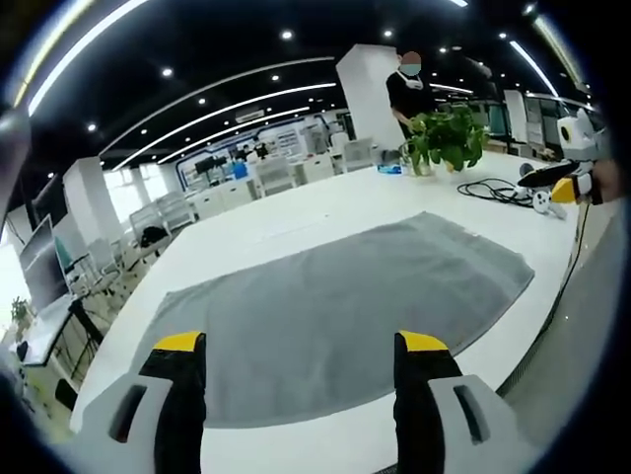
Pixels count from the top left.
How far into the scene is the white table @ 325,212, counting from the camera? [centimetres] 69 centimetres.
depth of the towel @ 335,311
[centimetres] 30 centimetres.
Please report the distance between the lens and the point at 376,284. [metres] 0.32 metres.
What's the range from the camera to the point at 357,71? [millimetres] 2685 millimetres.
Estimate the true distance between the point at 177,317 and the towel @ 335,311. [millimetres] 331 millimetres.
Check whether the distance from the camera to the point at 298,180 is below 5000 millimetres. Yes.
